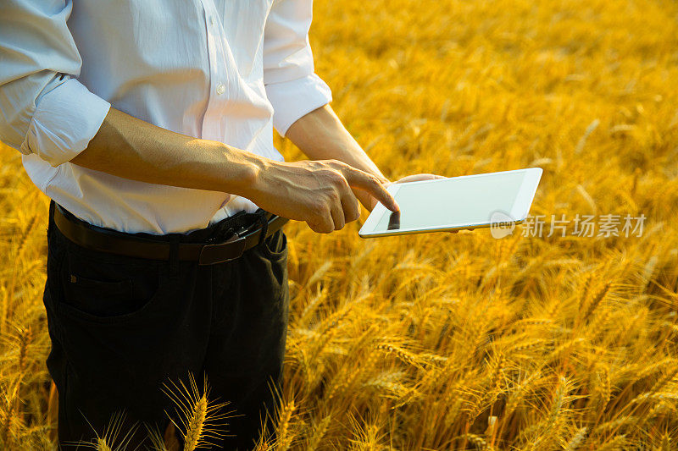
How long is the belt loop at [174, 255], measured along its longest visible side?
approx. 0.06 m
From this photo, how wide is the black trousers at [164, 334]?
approx. 0.35 m
Width across the shirt cuff at [64, 123], please.
approx. 0.11 m
Does a 0.03 m opening suffice to grasp the belt loop at [174, 255] across its width?
yep
How much does the white tablet at [457, 203] measure along its longest side?
approx. 0.26 m
